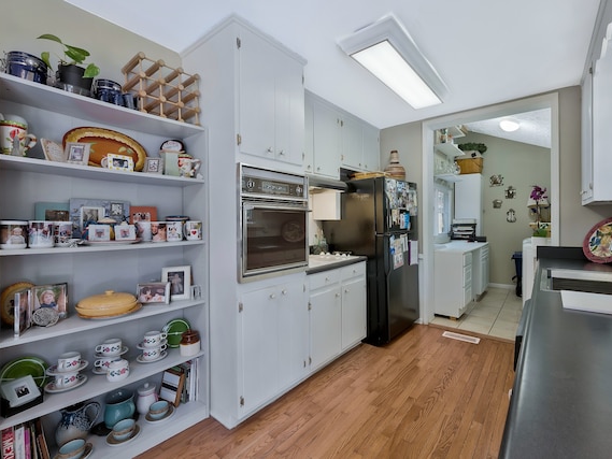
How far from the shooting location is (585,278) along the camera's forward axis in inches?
66.0

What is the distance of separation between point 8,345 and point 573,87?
4.19 m

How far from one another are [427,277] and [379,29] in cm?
268

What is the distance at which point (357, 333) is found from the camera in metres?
2.78

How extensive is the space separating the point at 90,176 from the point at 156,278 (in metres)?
0.71

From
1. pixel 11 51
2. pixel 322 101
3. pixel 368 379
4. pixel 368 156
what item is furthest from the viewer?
pixel 368 156

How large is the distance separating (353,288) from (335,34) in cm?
199

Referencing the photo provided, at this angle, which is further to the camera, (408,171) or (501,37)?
(408,171)

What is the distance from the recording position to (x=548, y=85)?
99.4 inches

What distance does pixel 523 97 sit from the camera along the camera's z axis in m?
2.77

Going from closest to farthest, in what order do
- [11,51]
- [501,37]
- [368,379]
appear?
[11,51], [501,37], [368,379]

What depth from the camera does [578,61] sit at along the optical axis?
7.00 feet

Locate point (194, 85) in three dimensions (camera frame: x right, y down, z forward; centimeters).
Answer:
(-74, -96, 199)

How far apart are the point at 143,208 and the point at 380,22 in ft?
5.98

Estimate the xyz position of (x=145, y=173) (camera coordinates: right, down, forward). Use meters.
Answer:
(-0.88, -0.31, 1.66)

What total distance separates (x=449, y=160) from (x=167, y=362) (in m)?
5.11

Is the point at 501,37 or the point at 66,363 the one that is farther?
the point at 501,37

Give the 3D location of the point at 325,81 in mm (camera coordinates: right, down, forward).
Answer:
(166, -1245, 2472)

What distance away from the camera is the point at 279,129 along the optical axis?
2.00 m

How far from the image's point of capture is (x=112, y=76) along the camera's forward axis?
5.99ft

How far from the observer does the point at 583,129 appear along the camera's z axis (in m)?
2.29

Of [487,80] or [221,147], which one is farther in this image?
[487,80]

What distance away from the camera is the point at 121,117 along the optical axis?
168 cm
